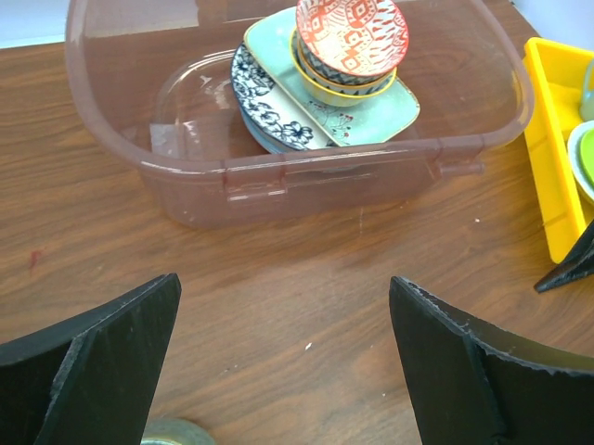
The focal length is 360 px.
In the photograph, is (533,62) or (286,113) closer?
(286,113)

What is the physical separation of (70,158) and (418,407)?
43.6cm

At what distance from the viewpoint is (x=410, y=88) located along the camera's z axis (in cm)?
53.8

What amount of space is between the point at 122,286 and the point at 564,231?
509 mm

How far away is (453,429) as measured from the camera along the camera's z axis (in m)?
0.087

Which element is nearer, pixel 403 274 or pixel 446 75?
pixel 403 274

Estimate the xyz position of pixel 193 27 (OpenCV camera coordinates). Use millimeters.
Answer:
(-140, -254, 460)

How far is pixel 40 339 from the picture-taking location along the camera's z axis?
82 mm

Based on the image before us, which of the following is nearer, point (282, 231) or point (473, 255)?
point (282, 231)

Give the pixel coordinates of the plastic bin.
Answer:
(306, 185)

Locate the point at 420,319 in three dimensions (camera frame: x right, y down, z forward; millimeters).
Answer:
(36, 29, 110)

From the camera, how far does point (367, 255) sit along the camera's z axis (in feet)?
1.376

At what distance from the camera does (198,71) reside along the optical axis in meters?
0.484

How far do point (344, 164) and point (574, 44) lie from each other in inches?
27.75

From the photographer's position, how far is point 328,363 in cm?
36.2

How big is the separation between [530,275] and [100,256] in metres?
0.498

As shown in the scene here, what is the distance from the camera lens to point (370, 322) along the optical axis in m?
0.387

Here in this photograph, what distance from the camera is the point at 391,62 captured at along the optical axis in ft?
1.197
